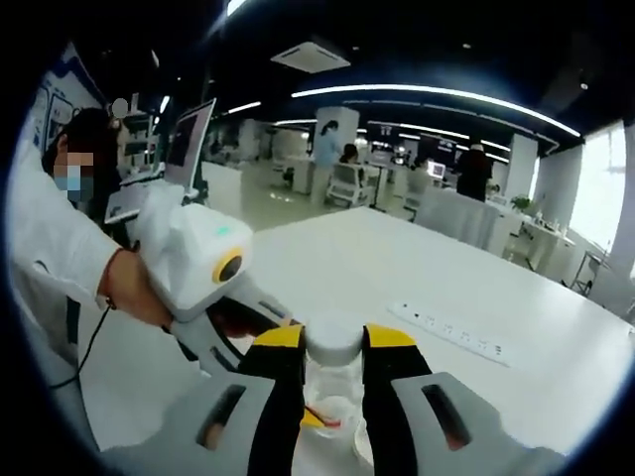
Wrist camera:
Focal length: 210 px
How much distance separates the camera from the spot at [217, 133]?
Approximately 4340 millimetres.
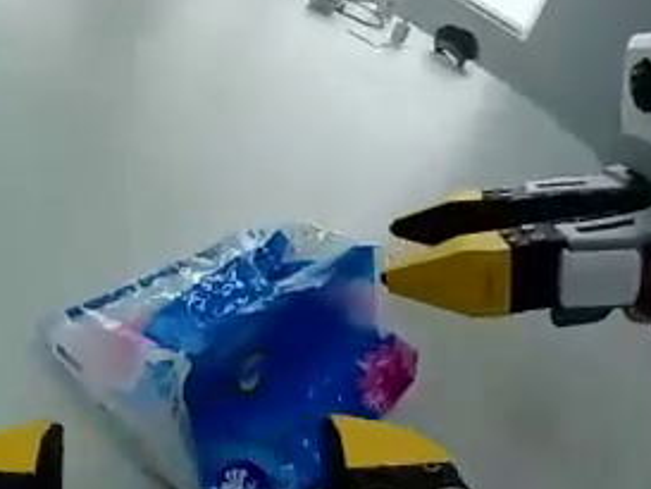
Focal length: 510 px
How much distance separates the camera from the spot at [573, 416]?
Approximately 286 millimetres.
